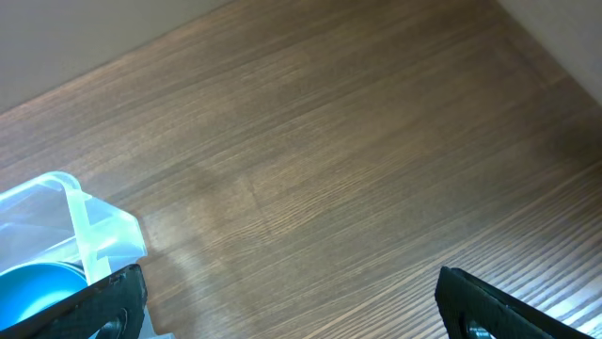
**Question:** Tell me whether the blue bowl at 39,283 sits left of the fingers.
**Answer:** yes

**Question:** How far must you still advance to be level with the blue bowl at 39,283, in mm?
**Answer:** Looks like 192 mm.

